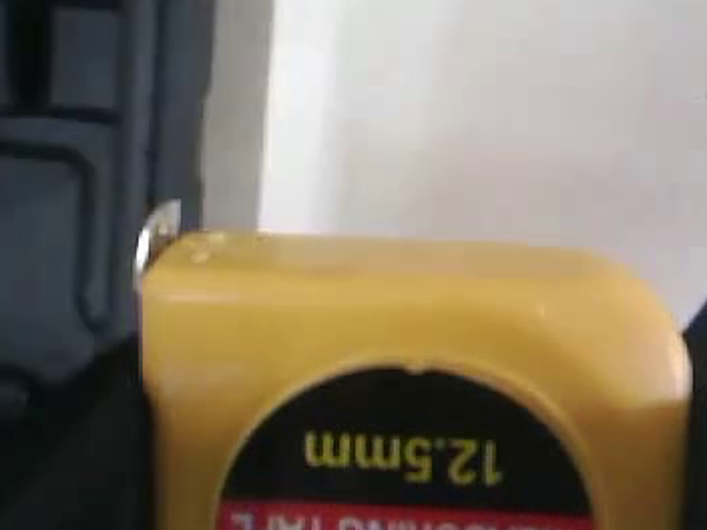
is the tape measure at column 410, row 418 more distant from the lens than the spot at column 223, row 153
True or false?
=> false
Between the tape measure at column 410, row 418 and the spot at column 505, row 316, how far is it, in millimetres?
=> around 14 millimetres
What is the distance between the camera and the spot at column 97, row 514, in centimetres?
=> around 9.5 centimetres
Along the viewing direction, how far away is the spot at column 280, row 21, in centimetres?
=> around 16.3 centimetres
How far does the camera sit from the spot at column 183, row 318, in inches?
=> around 4.0 inches
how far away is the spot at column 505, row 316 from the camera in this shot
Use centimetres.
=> around 9.8 centimetres
